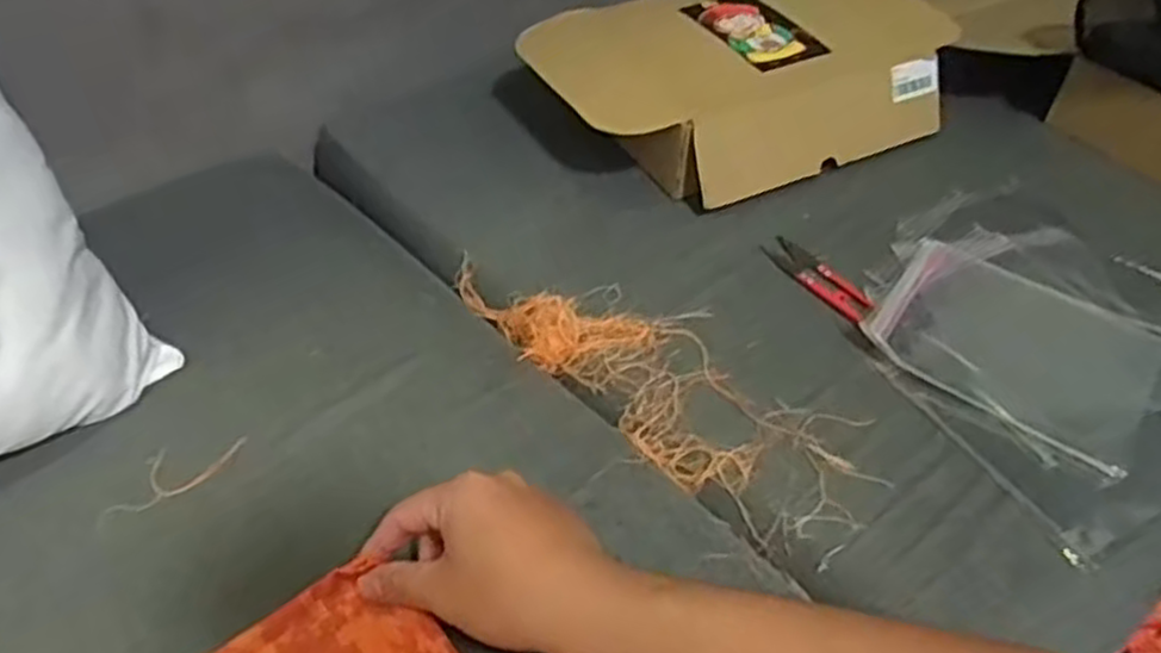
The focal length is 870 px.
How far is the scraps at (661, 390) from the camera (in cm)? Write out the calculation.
Edge pixels: (455, 286), (857, 524)
True size ~ 31.9 cm
Size in the image = sqrt((857 - 455)**2 + (524 - 286)**2) = 467 px
Distance from the camera = focal length * true size / size in the image = 870 * 31.9 / 467 = 59.4 cm
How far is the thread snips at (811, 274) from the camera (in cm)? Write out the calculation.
Edge pixels: (762, 246), (862, 321)
True size ~ 9.4 cm
Size in the image = sqrt((862 - 762)**2 + (321 - 246)**2) = 125 px
Distance from the camera = focal length * true size / size in the image = 870 * 9.4 / 125 = 65.4 cm
